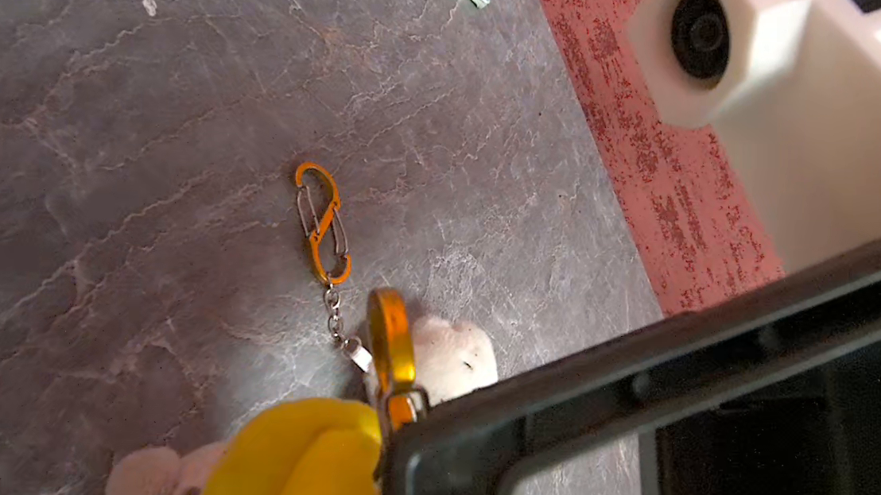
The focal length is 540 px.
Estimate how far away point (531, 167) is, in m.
0.448
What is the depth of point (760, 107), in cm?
11.6
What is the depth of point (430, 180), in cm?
32.9
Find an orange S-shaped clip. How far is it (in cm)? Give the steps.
Location: (325, 222)
Edge pixels: (311, 162), (333, 286)
Span in the image = √((333 - 311)² + (286 - 162)²) = 126 px
Physical span ≈ 5.6 cm
Distance = focal length · physical span / span in the image = 540 · 5.6 / 126 = 24.0 cm
